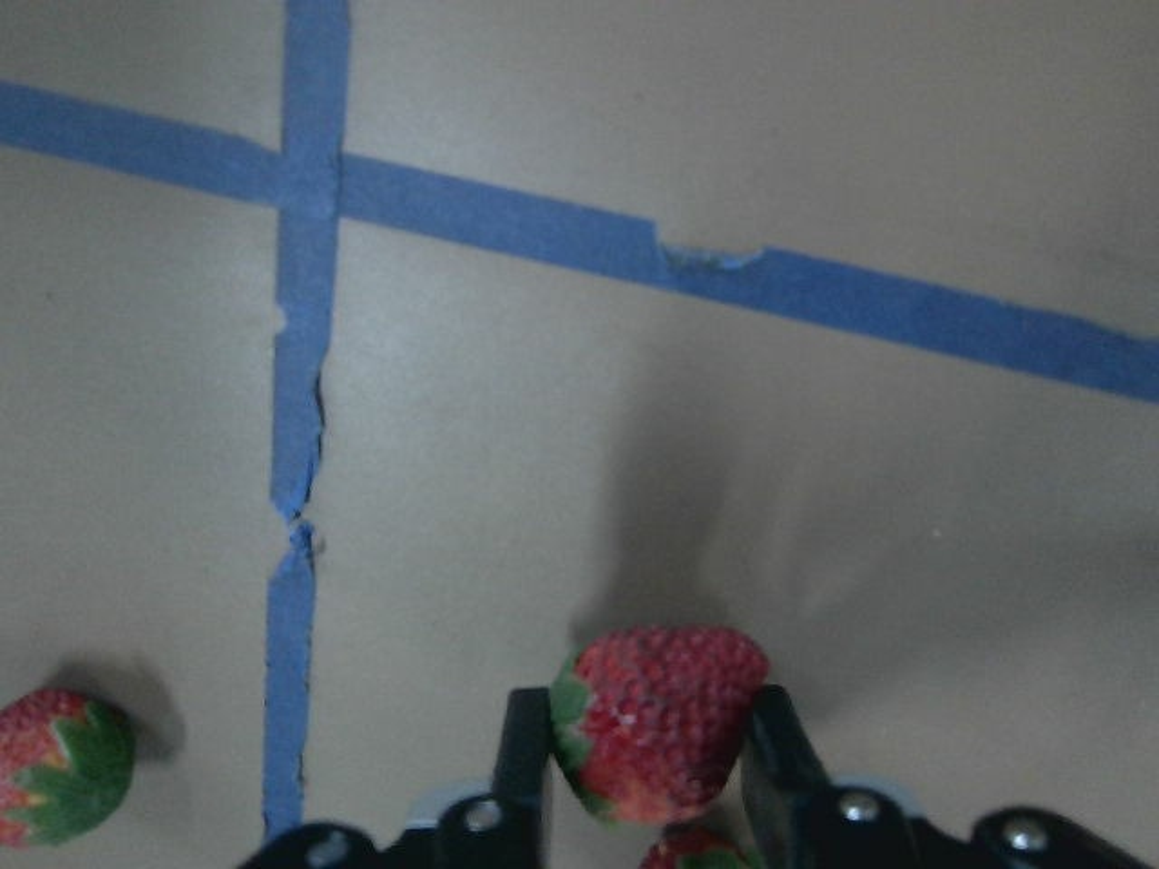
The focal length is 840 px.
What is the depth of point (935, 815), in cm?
16.4
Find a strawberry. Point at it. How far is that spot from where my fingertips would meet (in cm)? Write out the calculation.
Where the fingertips would meet: pixel (646, 739), depth ~ 16.0 cm
Strawberry: pixel (654, 701), depth ~ 13.4 cm
Ahead = object depth - fingertip depth = 13.4 - 16.0 = -2.6 cm
Right of the fingertips ~ -0.1 cm
Down from the fingertips ~ -1.6 cm
Total distance = sqrt(ahead**2 + right**2 + down**2) = sqrt((-2.6)**2 + (-0.1)**2 + (-1.6)**2) = 3.1 cm
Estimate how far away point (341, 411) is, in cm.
14.6
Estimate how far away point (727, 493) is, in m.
0.14
